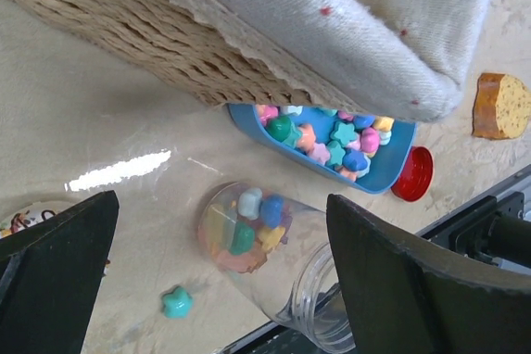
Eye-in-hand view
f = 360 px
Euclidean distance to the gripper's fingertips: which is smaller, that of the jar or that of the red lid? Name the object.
the jar

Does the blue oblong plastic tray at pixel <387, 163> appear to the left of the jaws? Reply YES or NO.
NO

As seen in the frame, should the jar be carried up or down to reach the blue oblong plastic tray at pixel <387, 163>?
up

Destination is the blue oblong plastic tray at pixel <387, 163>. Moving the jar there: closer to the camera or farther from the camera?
farther

